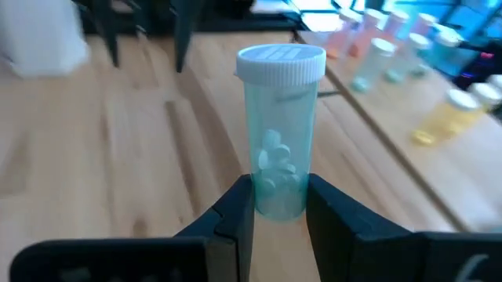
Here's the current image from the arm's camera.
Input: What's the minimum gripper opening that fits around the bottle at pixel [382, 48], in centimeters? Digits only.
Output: 2.4
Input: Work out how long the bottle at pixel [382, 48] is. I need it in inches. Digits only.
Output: 2.5
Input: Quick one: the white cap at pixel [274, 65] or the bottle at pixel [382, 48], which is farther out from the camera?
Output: bottle
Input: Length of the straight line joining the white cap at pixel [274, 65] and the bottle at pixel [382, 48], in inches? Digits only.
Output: 10.2
